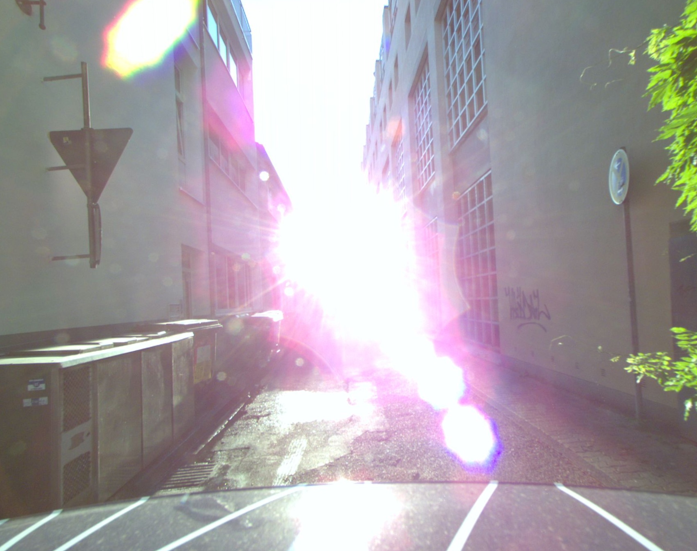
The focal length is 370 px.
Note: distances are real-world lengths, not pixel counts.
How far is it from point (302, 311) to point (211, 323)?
17965 millimetres

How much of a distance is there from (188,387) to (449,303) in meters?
8.27

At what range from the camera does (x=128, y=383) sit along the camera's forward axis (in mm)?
3501

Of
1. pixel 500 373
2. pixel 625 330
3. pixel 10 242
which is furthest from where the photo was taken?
pixel 500 373

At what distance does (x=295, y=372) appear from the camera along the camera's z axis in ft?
31.9

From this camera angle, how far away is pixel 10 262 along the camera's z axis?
11.5 ft

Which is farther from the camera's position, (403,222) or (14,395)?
(403,222)

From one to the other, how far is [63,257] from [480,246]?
10.2 metres

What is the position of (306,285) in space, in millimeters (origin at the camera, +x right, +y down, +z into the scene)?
(-3114, 865, 29021)

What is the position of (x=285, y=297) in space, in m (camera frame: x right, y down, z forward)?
(-2.95, 1.09, 18.07)

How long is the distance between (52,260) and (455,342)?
388 inches

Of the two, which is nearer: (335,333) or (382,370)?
(382,370)

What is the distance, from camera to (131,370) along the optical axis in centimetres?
352

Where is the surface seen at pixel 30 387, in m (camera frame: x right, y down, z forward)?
(-2.23, 0.80, 2.73)

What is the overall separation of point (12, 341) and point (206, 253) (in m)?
4.81

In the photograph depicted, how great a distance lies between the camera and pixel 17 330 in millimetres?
3505

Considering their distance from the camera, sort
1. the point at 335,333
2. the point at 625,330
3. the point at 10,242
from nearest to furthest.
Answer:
the point at 10,242 < the point at 625,330 < the point at 335,333

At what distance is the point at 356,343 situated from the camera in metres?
15.1

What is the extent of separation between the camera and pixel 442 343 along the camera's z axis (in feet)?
38.9

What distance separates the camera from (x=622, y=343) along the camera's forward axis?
420 cm

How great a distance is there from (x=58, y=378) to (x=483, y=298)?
28.5 feet

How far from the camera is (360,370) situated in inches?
360

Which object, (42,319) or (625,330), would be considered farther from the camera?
(625,330)
